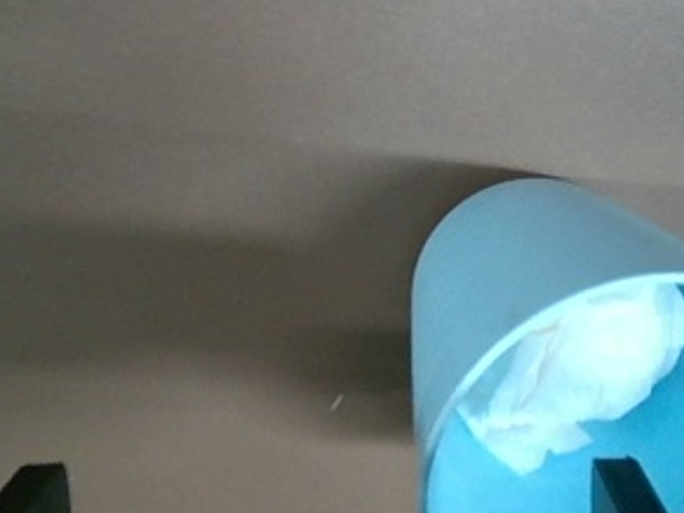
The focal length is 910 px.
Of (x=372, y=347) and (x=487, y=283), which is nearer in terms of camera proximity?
(x=487, y=283)

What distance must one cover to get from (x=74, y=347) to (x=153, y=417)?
0.026 meters

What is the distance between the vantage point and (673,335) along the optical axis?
0.203 m

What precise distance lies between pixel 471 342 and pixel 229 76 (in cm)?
8.5

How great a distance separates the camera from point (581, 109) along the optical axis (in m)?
0.206

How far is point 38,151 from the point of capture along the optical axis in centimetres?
20.4

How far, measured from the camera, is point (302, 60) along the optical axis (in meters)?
0.198

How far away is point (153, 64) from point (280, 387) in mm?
84

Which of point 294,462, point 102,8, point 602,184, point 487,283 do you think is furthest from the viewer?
point 294,462

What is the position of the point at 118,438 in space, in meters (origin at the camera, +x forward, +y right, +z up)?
(0.233, -0.054, -0.044)

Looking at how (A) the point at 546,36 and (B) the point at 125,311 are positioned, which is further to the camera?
(B) the point at 125,311

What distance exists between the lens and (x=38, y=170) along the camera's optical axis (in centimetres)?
20.5

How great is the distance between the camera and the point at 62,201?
20.8cm

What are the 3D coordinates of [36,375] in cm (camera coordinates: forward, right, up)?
(22.5, -7.2, -2.8)

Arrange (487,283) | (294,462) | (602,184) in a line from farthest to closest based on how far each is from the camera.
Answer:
(294,462), (602,184), (487,283)

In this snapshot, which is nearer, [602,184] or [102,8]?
[102,8]

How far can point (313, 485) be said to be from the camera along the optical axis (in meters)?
0.242

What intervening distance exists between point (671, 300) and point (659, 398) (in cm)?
2.3

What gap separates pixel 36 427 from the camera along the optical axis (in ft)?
0.757

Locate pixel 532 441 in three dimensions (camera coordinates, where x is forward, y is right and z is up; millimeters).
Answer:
(210, 43, -41)

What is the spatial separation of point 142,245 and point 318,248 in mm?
40

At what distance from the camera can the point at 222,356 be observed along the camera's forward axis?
0.741ft

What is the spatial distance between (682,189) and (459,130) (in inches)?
2.26
